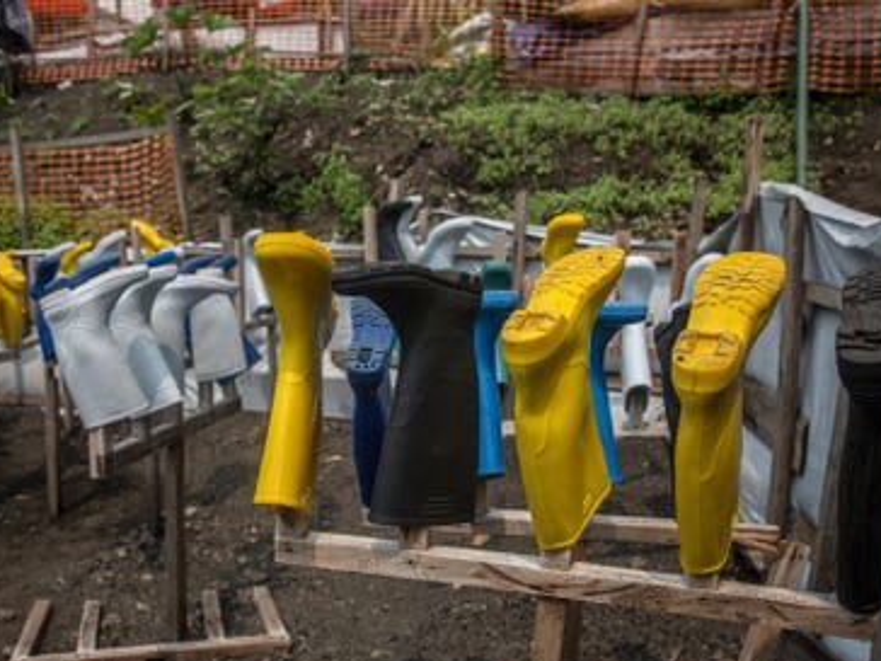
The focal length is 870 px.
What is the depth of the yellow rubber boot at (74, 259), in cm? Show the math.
Edge pixels: (87, 240), (63, 274)
Real size ≈ 24.6 cm
Size in the image = √((87 - 63)² + (274 - 240)²) = 42 px
Depth = focal length × real size / size in the image = 870 × 24.6 / 42 = 509.6 cm
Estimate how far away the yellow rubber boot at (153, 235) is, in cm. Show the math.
Edge pixels: (131, 218), (171, 249)
Real size ≈ 30.6 cm
Size in the image = √((171 - 131)² + (249 - 218)²) = 51 px
Depth = focal length × real size / size in the image = 870 × 30.6 / 51 = 522.0 cm
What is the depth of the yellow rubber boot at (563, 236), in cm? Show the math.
Edge pixels: (571, 212), (545, 267)
Real size ≈ 20.1 cm
Size in the image = √((571 - 545)² + (267 - 212)²) = 61 px
Depth = focal length × real size / size in the image = 870 × 20.1 / 61 = 286.7 cm
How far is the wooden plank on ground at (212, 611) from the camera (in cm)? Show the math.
Edge pixels: (208, 588), (216, 639)
Real size ≈ 23.6 cm
Size in the image = √((216 - 208)² + (639 - 588)²) = 52 px
Depth = focal length × real size / size in the image = 870 × 23.6 / 52 = 394.8 cm
